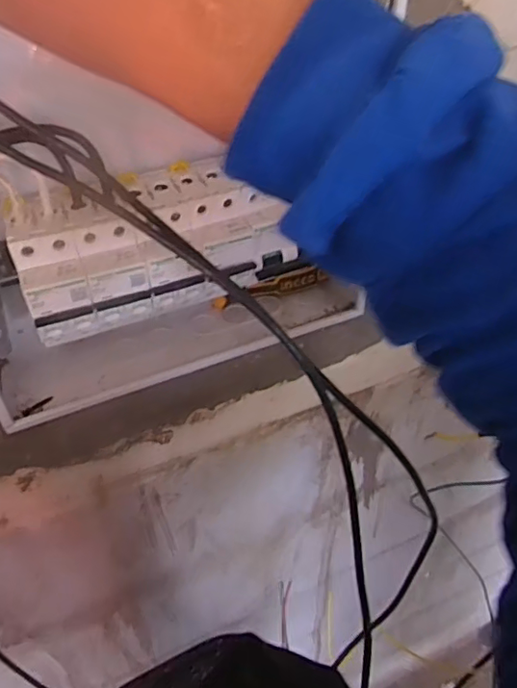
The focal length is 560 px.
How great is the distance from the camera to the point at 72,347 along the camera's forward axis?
1.447ft

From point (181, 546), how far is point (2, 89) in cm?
45.7

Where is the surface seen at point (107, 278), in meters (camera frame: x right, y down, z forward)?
(-0.091, -0.040, 0.336)

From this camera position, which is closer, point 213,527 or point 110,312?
point 110,312

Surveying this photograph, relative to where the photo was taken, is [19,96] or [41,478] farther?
[41,478]

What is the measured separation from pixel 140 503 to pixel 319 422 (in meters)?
0.18

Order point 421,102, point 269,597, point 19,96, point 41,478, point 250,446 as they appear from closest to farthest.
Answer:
point 421,102 < point 19,96 < point 41,478 < point 250,446 < point 269,597

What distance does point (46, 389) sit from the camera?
410 millimetres

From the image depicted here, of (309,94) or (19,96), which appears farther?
(19,96)

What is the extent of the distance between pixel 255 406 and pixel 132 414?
110mm

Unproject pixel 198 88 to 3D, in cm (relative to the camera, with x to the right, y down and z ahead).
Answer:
(-1.9, -8.0, 17.2)

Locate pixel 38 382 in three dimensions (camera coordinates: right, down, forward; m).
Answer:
(-0.163, 0.029, 0.415)

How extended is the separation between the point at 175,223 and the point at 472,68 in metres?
0.22

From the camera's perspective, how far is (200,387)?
44.4cm

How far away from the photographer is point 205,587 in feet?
2.22

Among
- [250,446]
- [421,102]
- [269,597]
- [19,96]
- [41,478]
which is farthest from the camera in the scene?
[269,597]

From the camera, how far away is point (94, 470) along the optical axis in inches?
18.00

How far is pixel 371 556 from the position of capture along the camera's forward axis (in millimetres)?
780

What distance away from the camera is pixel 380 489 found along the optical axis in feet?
2.28

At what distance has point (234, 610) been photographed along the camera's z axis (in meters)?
0.74

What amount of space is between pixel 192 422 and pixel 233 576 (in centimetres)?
31.4

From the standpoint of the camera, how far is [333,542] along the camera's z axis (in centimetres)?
74.6

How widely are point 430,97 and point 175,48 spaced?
0.251ft
